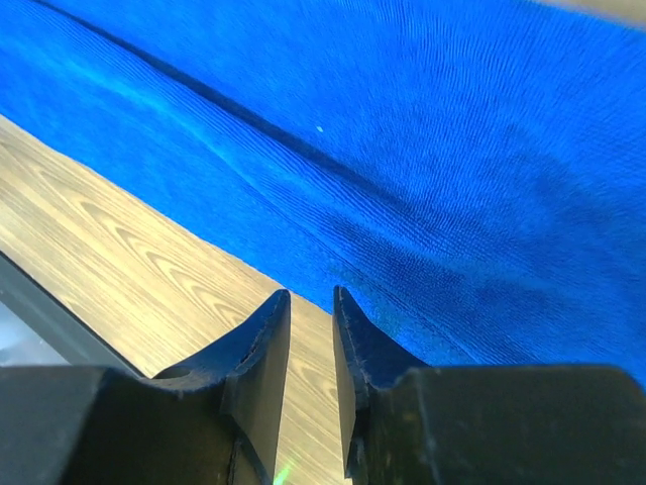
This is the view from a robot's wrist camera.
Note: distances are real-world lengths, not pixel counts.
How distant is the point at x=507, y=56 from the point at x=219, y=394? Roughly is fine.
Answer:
~11cm
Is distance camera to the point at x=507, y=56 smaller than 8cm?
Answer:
No
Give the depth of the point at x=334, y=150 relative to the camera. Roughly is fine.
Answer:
~15cm
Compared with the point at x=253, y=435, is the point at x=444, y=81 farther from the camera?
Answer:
Yes
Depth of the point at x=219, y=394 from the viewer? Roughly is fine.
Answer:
~6cm
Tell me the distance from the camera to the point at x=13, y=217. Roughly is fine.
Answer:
~37cm
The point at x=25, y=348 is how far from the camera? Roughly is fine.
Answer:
~61cm
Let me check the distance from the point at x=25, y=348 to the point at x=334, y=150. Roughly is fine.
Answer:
~69cm
